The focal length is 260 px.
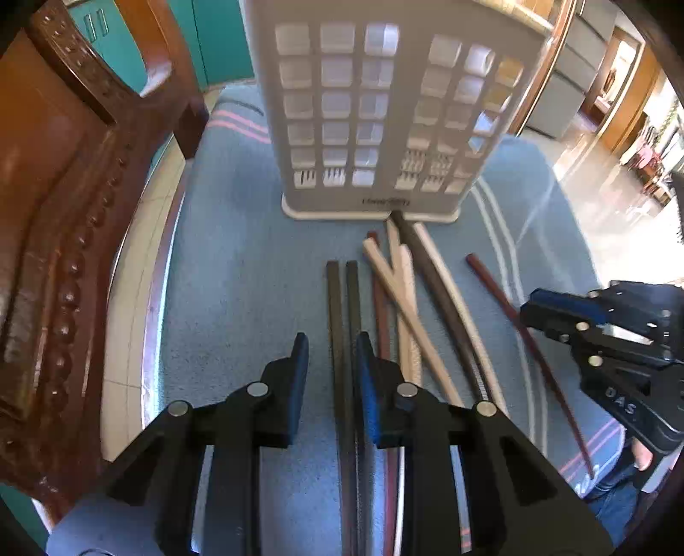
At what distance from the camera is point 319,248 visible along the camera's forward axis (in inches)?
7.47

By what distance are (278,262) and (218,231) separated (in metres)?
0.06

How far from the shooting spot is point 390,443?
0.221ft

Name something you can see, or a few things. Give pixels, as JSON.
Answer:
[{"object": "carved wooden chair", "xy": [56, 214]}, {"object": "white slotted utensil holder", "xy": [376, 111]}]

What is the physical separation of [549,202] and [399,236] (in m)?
0.22

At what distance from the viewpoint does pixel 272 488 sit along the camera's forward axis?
0.389 ft

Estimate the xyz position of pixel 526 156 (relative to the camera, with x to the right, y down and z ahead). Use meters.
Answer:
(0.252, -0.154, 0.240)

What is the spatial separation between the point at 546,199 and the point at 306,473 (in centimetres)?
35.5

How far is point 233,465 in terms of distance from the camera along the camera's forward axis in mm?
50

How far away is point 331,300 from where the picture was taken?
0.17 meters

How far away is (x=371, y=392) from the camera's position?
83mm

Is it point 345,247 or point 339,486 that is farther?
point 345,247

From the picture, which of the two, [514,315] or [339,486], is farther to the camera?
[514,315]

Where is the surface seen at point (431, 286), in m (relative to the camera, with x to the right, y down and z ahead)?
(0.071, 0.006, 0.175)

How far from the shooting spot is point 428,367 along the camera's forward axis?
0.15m

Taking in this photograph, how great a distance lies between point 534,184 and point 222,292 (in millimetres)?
343

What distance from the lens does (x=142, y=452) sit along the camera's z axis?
4.8cm
